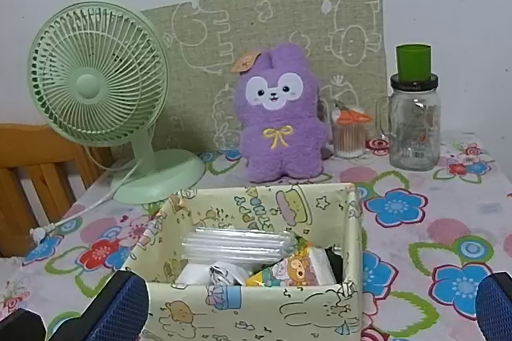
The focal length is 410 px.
1. Is the purple plush small enough across to fit a 20 cm opening?
Yep.
2. From the camera's point of view, which is nearer: the green fan or the purple plush?
The green fan.
